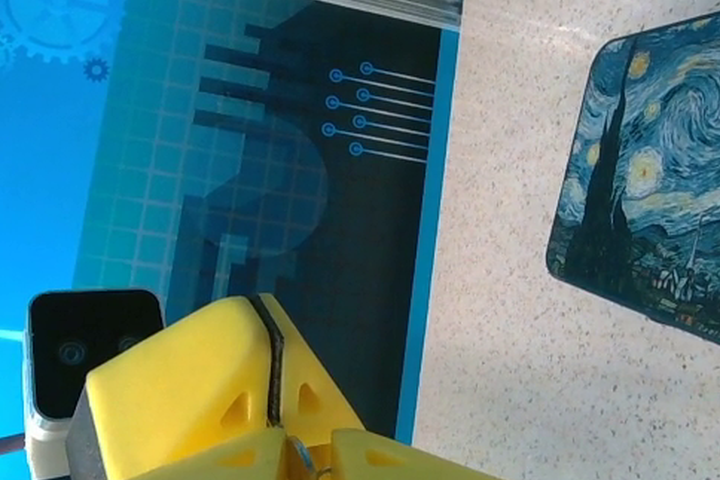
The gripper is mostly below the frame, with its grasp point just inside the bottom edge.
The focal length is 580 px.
The starry-night painting lies roughly 221 mm from the fingertips.
